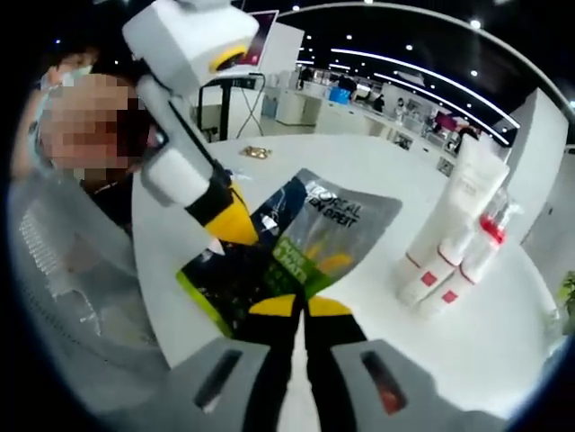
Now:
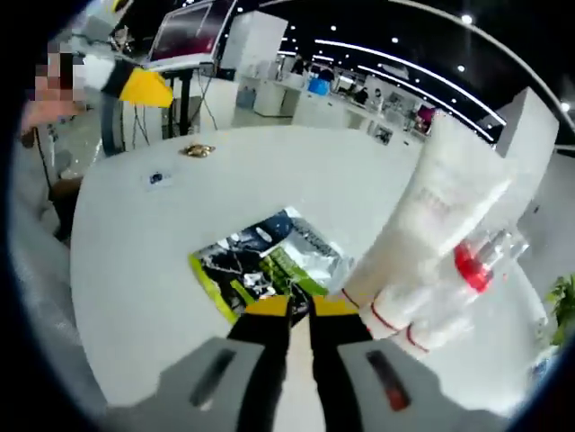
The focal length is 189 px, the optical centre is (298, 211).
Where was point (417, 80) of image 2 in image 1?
[432, 86]
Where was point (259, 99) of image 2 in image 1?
[280, 108]
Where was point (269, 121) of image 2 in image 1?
[292, 130]
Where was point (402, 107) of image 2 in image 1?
[420, 114]
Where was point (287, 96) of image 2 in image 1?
[308, 105]
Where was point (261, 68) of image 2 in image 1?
[282, 78]
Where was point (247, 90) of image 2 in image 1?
[268, 99]
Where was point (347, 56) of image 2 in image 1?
[363, 64]
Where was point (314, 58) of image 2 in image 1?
[330, 66]
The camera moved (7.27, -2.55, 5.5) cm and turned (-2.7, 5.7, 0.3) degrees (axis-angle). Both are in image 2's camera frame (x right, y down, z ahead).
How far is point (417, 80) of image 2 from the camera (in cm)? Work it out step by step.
Match in image 1: (432, 86)
Lens distortion: too large to triangulate
Depth by eye ≈ 363.7 cm
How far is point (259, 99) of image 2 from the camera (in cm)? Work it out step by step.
Match in image 1: (280, 108)
Lens distortion: too large to triangulate
Depth by eye ≈ 327.6 cm
